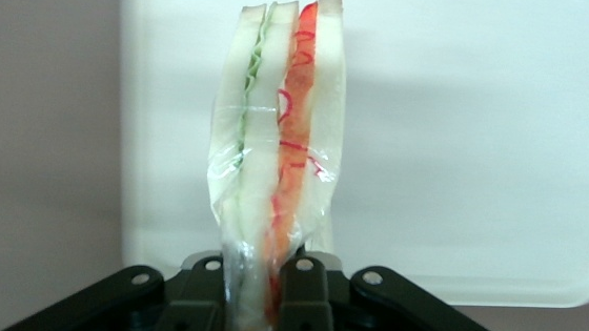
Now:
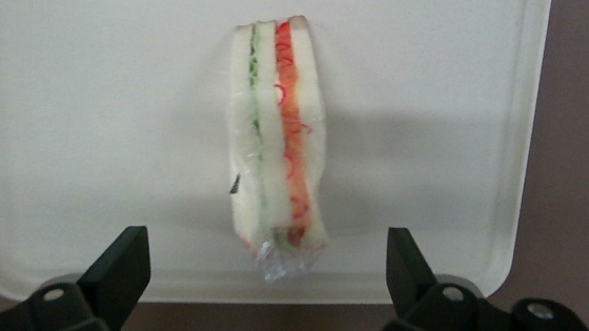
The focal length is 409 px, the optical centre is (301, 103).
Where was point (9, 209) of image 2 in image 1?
[164, 213]
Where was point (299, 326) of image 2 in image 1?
hidden
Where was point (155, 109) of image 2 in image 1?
hidden
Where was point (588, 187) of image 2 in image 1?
out of view
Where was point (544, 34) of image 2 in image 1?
out of view
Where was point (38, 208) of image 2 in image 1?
[190, 213]
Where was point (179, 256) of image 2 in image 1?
hidden
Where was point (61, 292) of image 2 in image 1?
on the gripper
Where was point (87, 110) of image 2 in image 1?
hidden
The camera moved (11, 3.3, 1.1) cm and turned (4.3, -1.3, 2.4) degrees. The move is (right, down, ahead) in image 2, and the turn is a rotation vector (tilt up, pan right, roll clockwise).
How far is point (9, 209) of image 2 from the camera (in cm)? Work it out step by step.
Same point in image 1: (164, 213)
Lens distortion: small
Corrected for the turn = (164, 213) rotated by (-4.3, 1.3, -2.4) degrees = (177, 251)
Shift in x = 177 - 9 = 168 px
Pixels from centre = 177 - 301 = -124 px
Depth = (focal length * move right - pixels from centre * move ahead) / shift = (409 * 11 - (-124) * 1.1) / 168 = (4499 - (-136.4)) / 168 = 4635.4 / 168 = 27.6 cm
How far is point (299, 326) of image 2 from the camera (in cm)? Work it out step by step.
Same point in image 1: hidden, so can't triangulate
Depth ≈ 30.6 cm
